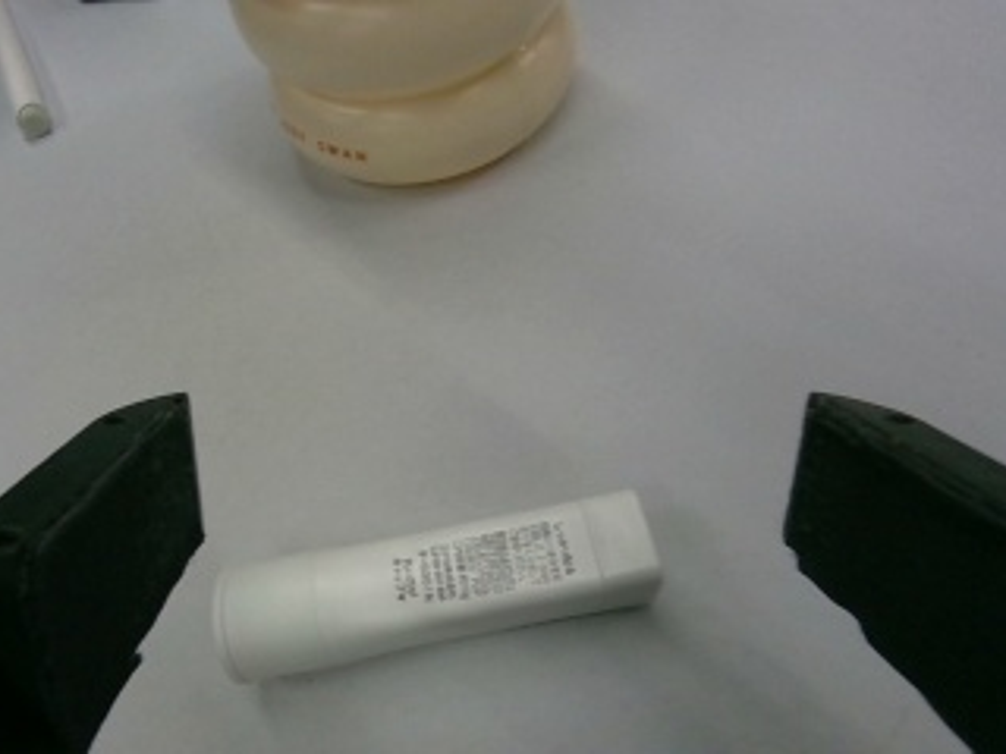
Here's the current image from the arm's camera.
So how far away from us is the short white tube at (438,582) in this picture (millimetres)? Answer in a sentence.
Measured from the camera, the short white tube at (438,582) is 136 millimetres away.
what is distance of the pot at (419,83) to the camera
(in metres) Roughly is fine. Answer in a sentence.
The pot at (419,83) lies at roughly 0.19 metres from the camera.
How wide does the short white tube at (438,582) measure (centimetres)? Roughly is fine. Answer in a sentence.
The physical width of the short white tube at (438,582) comes out to 2 centimetres.
